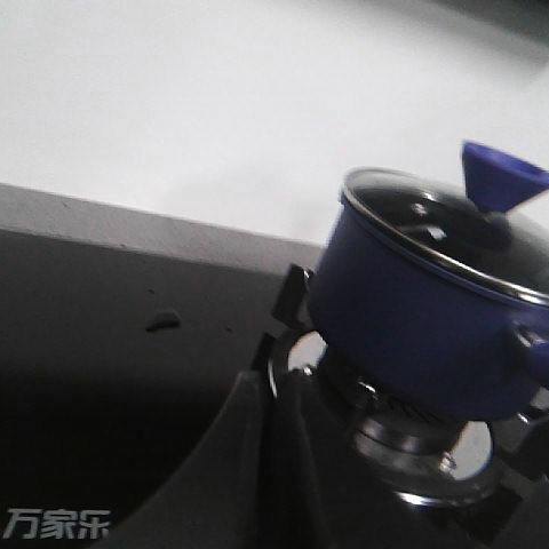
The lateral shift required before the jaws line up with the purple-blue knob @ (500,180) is 5.0in right.
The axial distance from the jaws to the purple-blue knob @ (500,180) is 8.1in.
